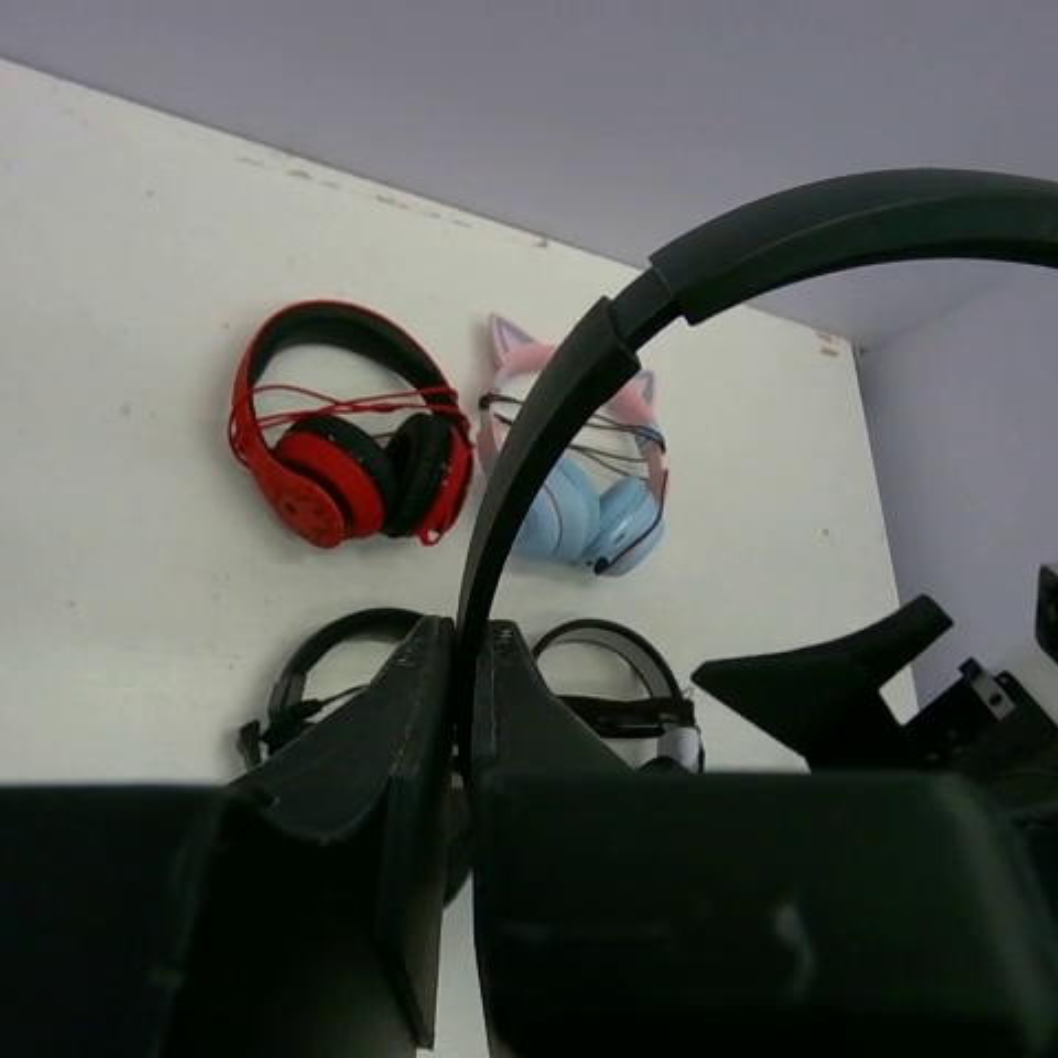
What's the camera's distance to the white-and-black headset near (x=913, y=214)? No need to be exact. approx. 9 cm
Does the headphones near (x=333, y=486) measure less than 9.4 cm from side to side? no
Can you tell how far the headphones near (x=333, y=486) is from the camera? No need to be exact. approx. 54 cm
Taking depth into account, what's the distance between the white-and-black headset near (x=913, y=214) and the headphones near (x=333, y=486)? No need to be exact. approx. 47 cm
